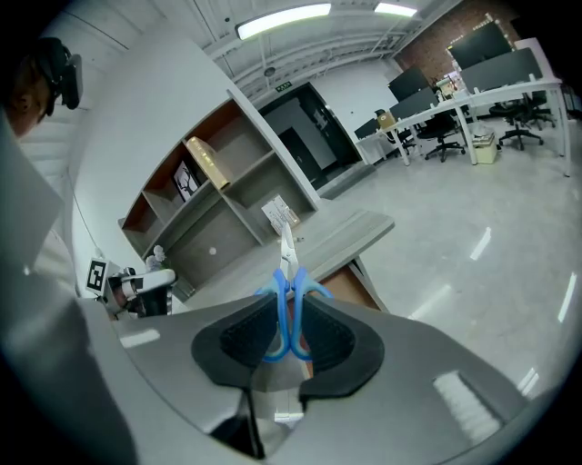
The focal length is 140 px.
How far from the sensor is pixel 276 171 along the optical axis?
592 mm

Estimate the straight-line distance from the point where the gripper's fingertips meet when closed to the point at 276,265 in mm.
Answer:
248

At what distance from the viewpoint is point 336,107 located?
2.524 metres

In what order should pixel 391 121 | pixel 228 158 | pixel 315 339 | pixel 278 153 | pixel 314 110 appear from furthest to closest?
pixel 314 110 → pixel 391 121 → pixel 228 158 → pixel 278 153 → pixel 315 339

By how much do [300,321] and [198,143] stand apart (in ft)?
1.932

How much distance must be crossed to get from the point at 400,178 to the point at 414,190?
56.2 cm

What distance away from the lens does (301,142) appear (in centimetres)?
340.0

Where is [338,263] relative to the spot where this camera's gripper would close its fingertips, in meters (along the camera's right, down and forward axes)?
(0.086, 0.009, 0.112)

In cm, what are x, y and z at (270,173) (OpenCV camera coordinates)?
(-9.3, -24.4, 59.4)

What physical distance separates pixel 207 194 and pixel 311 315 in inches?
25.82

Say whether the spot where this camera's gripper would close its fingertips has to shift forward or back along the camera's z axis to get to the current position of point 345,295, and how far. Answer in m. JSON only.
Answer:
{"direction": "forward", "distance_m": 0.188}

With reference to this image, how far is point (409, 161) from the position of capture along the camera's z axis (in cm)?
199.6

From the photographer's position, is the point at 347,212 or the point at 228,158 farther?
the point at 228,158

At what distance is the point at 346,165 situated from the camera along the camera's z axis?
3.330 m

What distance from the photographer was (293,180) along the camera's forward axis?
541mm

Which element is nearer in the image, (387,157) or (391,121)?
(391,121)

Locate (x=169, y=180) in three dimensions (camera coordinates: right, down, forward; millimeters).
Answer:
(-616, -237, 543)

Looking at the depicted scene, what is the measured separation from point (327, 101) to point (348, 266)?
12.467 feet

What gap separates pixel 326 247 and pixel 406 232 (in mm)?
1181

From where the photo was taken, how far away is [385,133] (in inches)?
74.03

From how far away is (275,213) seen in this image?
54.2cm

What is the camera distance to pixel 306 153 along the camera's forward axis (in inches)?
137.94

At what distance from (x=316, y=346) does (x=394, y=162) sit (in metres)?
3.592

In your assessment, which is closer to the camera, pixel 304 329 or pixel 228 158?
pixel 304 329

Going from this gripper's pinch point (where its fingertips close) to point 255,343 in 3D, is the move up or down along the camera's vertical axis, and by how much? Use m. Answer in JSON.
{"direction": "down", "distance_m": 0.027}

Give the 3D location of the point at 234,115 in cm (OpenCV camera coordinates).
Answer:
(-24.8, -48.5, 47.6)

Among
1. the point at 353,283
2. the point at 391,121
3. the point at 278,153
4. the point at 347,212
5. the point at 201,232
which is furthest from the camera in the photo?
the point at 391,121
